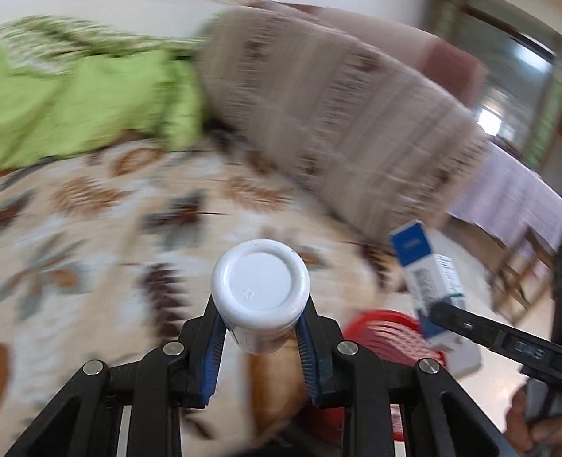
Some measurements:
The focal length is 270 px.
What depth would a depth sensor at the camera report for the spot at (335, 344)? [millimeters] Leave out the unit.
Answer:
83
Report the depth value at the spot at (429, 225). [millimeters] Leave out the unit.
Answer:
442
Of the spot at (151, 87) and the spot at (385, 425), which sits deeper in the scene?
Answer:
spot at (151, 87)
